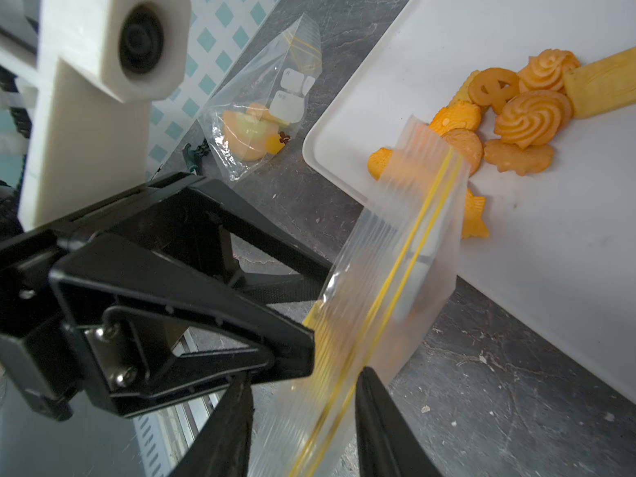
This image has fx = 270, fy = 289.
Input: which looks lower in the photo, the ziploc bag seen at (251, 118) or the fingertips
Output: The fingertips are lower in the photo.
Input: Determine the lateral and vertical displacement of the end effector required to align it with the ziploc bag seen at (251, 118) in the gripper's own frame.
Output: The gripper should go 62 mm to the left and 60 mm up.
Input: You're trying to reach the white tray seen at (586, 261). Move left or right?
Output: Right, judging by the image.
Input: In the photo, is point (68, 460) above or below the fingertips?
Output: In the photo, point (68, 460) is below the fingertips.
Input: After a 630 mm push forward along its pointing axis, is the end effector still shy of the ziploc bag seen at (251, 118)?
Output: No.
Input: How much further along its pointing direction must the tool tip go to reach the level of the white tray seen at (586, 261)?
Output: It's 100 mm.
